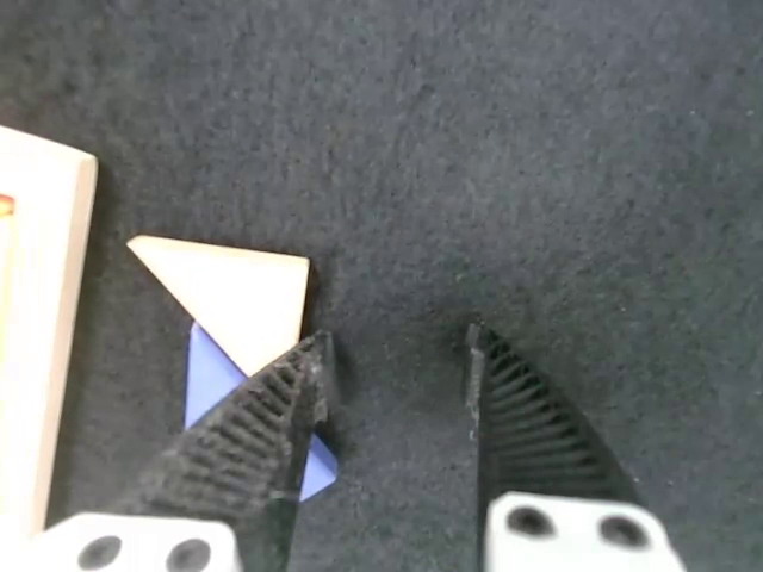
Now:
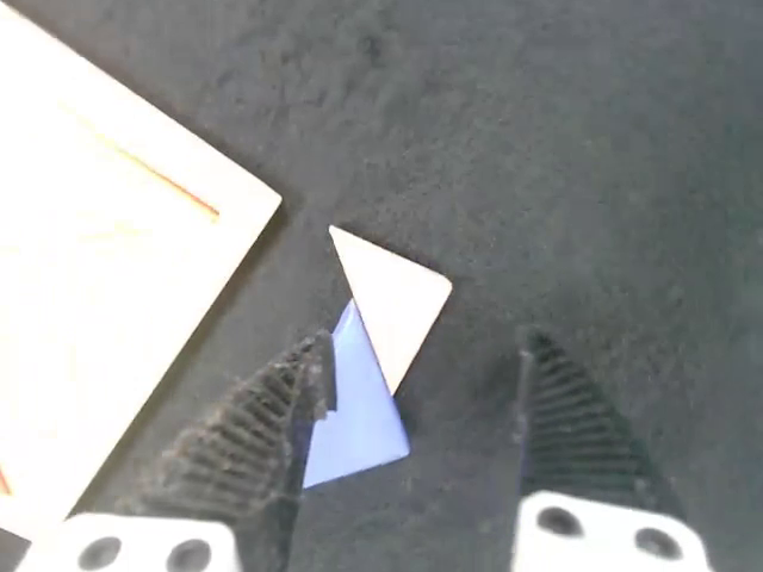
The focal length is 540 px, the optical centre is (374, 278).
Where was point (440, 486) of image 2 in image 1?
[393, 506]
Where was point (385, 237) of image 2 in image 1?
[210, 233]
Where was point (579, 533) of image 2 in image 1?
on the gripper
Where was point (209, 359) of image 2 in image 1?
[70, 426]
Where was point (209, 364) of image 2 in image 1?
[73, 431]
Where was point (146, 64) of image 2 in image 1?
out of view
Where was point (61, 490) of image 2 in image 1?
out of view
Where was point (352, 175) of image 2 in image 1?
[141, 171]
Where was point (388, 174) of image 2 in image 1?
[183, 157]
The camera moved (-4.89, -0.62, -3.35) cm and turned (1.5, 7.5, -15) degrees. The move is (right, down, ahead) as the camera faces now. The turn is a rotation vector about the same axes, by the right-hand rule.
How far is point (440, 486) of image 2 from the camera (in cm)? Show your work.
In image 1: (393, 506)
Lens distortion: small
Without the rotation = (393, 506) rotated by (-1.5, -7.5, 15) degrees = (260, 513)
Disparity in x = 260 - 440 = -180 px
Pixels from centre = 260 - 374 = -114 px
Depth = (focal length · move right - pixels from centre · move ahead) / disparity = (540 · (-4.89) - (-114) · (-3.35)) / (-180) = (-2640.6 - 381.9) / (-180) = -3022.5 / (-180) = 16.8 cm
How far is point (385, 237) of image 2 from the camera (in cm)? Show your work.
In image 1: (210, 233)
Lens distortion: small
Without the rotation = (210, 233) rotated by (-1.5, -7.5, 15) degrees = (147, 193)
Disparity in x = 147 - 385 = -238 px
Pixels from centre = 147 - 374 = -227 px
Depth = (focal length · move right - pixels from centre · move ahead) / disparity = (540 · (-4.89) - (-227) · (-3.35)) / (-238) = (-2640.6 - 760.45) / (-238) = -3401.05 / (-238) = 14.3 cm
